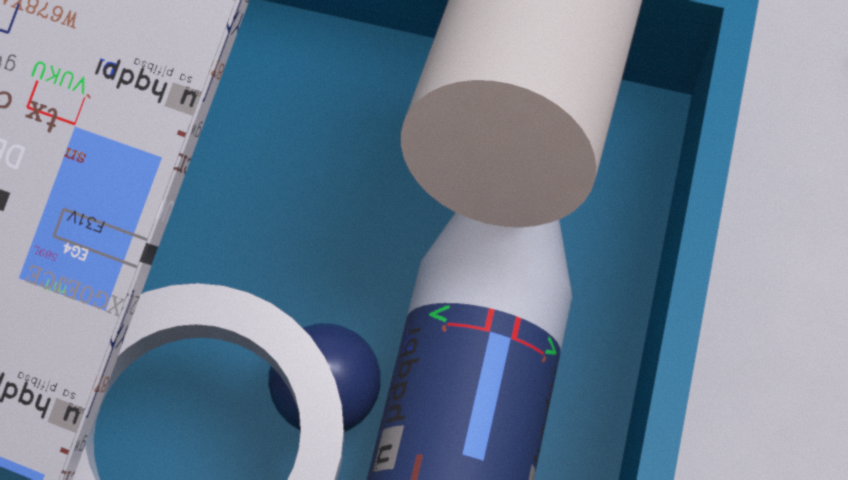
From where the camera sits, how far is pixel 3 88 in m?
0.659

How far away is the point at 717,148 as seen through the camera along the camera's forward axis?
0.698 m

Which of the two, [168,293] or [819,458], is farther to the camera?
[819,458]

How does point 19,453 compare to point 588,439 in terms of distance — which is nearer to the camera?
point 19,453

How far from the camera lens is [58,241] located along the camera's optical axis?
64.8 cm

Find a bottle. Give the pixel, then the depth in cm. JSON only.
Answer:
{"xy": [477, 356], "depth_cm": 67.3}

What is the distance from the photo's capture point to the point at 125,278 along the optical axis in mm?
641

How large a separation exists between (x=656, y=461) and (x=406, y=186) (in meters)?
0.177

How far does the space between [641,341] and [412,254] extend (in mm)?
98

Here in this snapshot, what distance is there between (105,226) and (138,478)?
0.382 ft

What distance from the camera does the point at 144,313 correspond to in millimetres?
666

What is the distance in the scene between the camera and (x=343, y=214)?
759 millimetres

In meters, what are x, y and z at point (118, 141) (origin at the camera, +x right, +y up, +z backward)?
(-0.106, 0.034, -0.648)

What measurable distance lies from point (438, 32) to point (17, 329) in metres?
0.179

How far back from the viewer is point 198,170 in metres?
0.764

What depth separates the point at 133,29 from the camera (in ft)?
2.136

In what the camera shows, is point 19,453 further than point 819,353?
No

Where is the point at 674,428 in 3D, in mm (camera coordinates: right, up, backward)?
(88, -66, -653)
